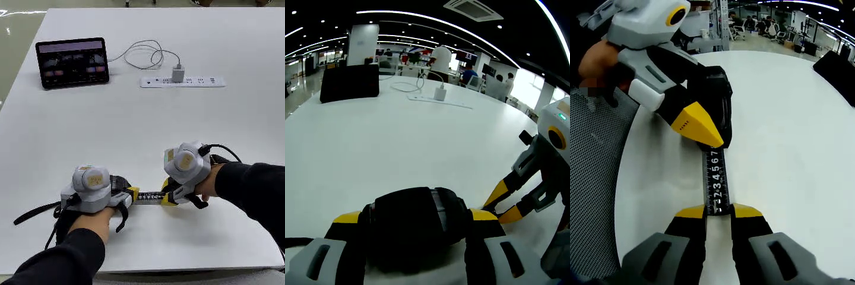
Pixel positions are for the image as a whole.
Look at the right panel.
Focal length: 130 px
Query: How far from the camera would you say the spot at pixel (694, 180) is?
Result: approx. 14 centimeters
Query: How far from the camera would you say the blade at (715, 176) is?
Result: approx. 13 centimeters
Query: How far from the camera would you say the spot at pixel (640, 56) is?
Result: approx. 9 centimeters
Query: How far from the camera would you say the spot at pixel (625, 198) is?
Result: approx. 13 centimeters
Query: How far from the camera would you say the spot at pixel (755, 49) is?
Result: approx. 246 centimeters
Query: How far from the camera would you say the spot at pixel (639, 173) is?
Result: approx. 15 centimeters
